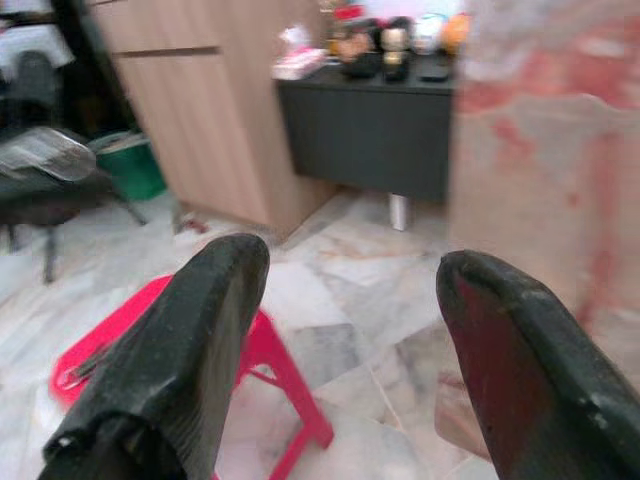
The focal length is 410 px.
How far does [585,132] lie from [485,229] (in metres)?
0.124

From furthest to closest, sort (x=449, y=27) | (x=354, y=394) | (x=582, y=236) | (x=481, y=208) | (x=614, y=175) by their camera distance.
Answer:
1. (x=449, y=27)
2. (x=354, y=394)
3. (x=481, y=208)
4. (x=582, y=236)
5. (x=614, y=175)

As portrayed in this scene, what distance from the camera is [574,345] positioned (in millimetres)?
61

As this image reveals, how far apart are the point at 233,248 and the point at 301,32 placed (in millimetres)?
1270

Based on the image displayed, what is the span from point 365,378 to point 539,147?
767 mm

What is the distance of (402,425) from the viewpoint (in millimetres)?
876

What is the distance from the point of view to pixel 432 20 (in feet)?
3.840

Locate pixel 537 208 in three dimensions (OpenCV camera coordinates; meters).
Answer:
(0.200, -0.024, 0.366)

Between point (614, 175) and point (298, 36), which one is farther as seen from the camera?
point (298, 36)

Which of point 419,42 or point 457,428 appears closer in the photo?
point 457,428

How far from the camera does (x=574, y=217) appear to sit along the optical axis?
352mm

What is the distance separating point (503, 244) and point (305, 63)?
3.194 ft

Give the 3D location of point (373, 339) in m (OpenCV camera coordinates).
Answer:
(0.146, 0.276, 1.065)

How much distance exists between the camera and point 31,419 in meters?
1.021

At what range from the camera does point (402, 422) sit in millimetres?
880

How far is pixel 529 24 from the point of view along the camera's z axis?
11.77 inches

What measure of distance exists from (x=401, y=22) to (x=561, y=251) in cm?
110.1

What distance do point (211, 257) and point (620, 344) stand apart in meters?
0.453

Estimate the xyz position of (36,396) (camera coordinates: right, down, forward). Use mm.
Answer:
(-754, 432, 1075)

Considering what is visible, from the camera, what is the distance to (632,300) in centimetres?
36.1

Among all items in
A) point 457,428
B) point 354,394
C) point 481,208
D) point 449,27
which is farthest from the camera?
point 449,27

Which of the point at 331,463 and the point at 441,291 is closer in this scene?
the point at 441,291

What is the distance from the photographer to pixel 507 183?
1.210ft
